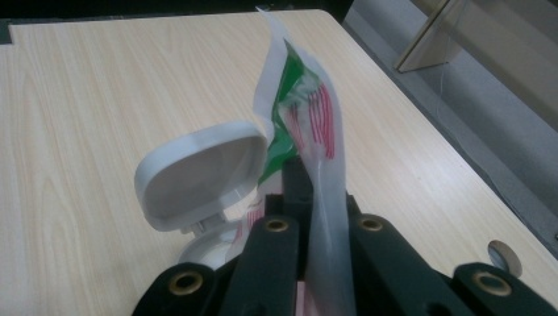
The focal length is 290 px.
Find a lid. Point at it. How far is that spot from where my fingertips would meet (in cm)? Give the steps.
Where the fingertips would meet: pixel (301, 174), depth: about 11.2 cm
Lid: pixel (198, 174), depth: about 14.8 cm
Forward = object depth - fingertip depth = 14.8 - 11.2 = 3.6 cm
Right of the fingertips: about -5.0 cm
Down from the fingertips: about 0.2 cm
Distance = sqrt(forward^2 + right^2 + down^2) = sqrt(3.6^2 + (-5.0)^2 + 0.2^2) = 6.2 cm
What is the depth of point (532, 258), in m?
0.392
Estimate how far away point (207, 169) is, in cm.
14.9
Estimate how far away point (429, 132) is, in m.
0.477
